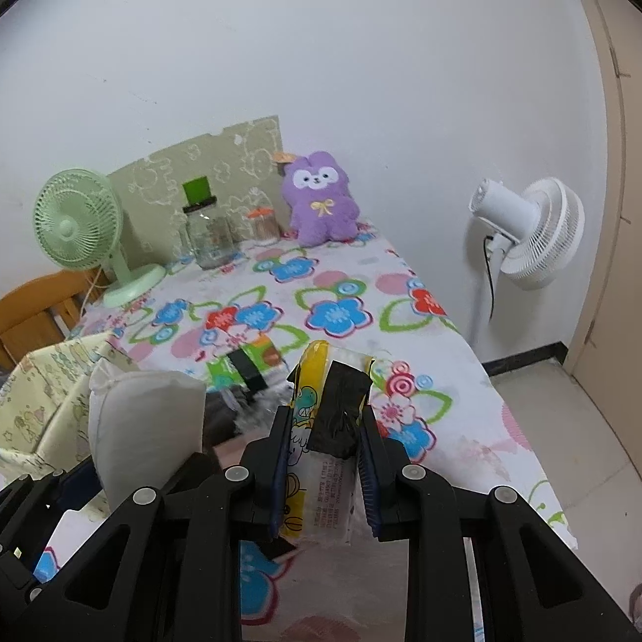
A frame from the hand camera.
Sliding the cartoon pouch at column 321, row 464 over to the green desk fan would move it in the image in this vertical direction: up.
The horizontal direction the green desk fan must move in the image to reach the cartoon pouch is right.
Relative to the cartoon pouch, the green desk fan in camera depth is farther.
